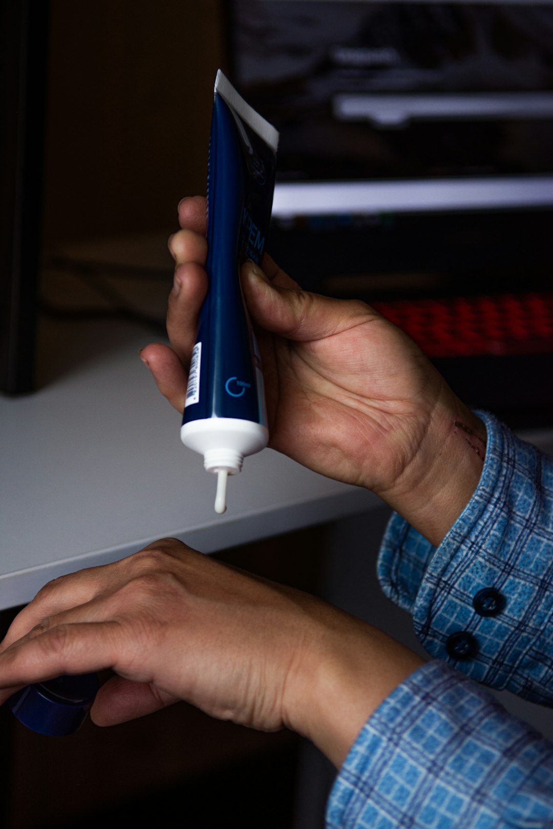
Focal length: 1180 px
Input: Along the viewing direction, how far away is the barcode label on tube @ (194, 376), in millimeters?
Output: 475
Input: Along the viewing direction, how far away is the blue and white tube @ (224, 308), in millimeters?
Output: 490
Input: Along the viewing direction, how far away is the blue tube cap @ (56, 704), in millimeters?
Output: 476
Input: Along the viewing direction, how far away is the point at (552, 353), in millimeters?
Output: 706
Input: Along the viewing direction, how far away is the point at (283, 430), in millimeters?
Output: 570
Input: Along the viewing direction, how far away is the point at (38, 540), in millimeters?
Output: 529
